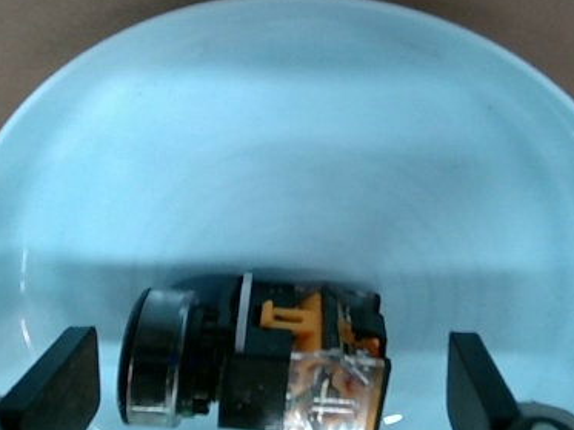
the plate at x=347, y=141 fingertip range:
0.060 meters.
